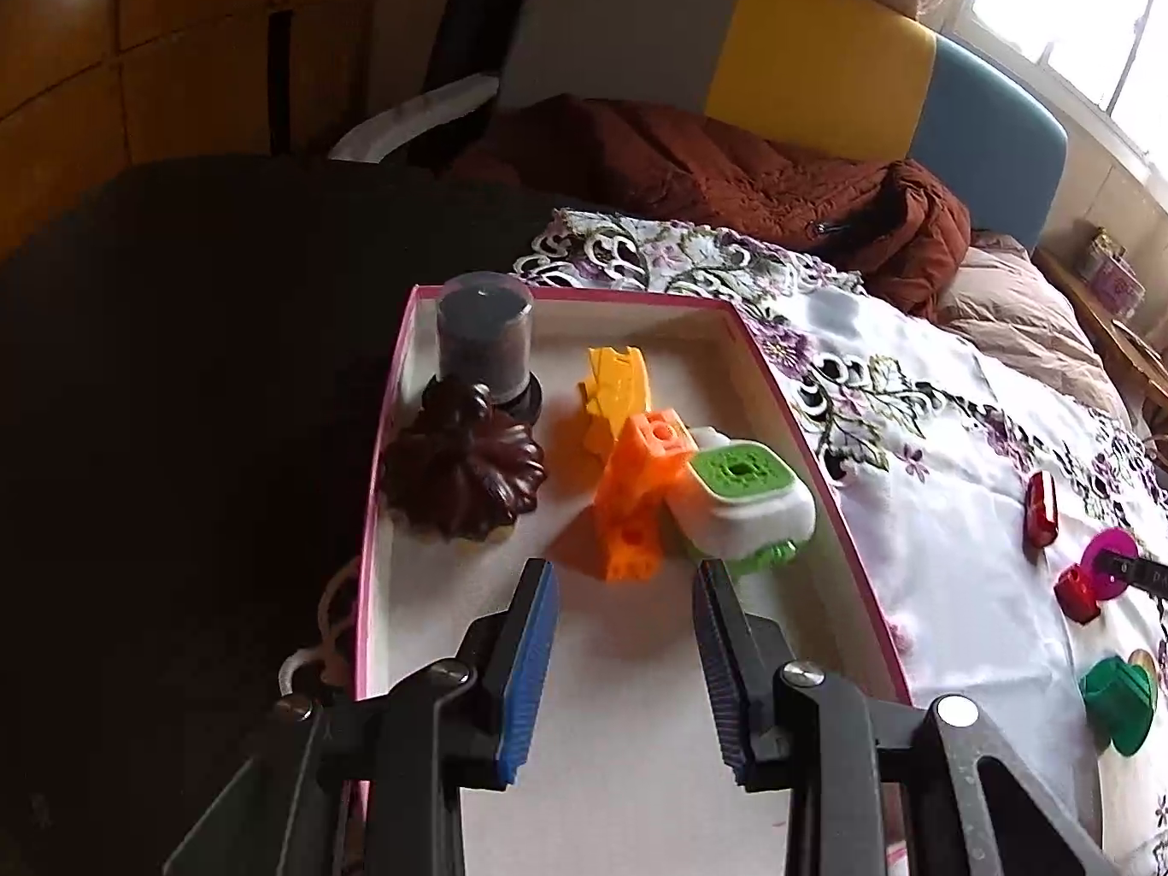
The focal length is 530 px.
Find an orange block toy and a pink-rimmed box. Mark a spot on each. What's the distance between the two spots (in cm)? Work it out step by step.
Orange block toy: at (652, 451), depth ≈ 17.9 cm
Pink-rimmed box: at (624, 833), depth ≈ 14.2 cm
Gap in the image plane ≈ 13.1 cm
Depth gap = 17.9 - 14.2 = 3.7 cm
Total distance = √(gap in the image plane² + depth gap²) = √(13.1² + 3.7²) = 13.6 cm
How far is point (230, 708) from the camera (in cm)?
13.6
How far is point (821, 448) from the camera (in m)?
0.302
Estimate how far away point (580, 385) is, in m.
0.269
